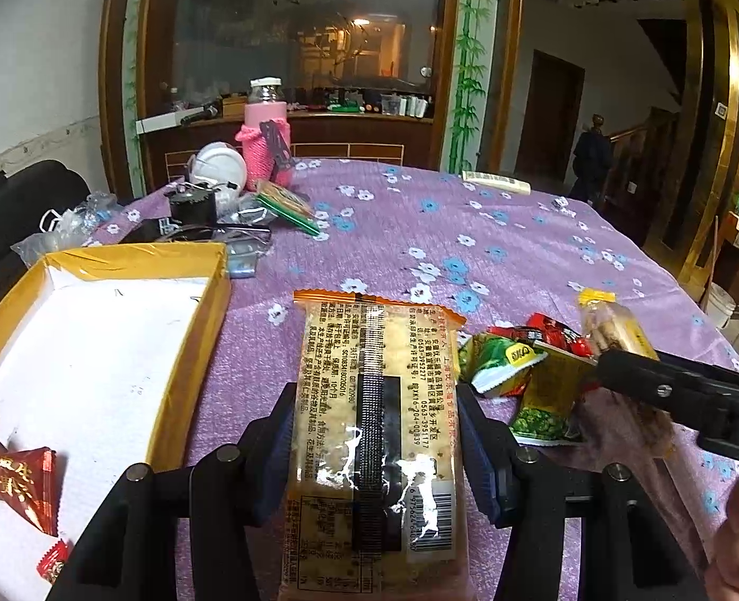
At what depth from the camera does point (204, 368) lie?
0.602 ft

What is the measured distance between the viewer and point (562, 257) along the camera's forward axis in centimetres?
38.0

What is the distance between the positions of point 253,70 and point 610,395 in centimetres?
153.7

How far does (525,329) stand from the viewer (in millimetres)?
228

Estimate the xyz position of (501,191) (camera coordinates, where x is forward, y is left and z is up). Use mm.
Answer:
(573, -256, 214)

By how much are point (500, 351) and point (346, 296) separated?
103 mm

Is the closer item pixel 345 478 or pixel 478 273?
pixel 345 478

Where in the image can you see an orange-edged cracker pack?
[375, 416]

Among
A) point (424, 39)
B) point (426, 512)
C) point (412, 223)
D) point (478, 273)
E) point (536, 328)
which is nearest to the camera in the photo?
point (426, 512)

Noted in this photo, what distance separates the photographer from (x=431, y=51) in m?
1.015

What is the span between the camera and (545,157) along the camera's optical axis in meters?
3.921

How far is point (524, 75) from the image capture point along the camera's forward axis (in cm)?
337.1

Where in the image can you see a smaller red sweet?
[55,563]

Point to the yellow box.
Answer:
(190, 321)

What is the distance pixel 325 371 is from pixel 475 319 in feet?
0.583

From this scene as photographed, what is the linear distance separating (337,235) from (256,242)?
0.093 meters

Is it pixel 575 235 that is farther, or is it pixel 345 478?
pixel 575 235

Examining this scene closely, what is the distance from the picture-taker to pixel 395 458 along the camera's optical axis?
0.093 m

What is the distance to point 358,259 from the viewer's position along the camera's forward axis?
0.318 m

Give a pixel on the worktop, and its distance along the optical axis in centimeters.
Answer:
(487, 235), 40.4 centimeters

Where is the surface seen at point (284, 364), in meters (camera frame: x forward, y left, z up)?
(0.207, 0.056, -0.042)
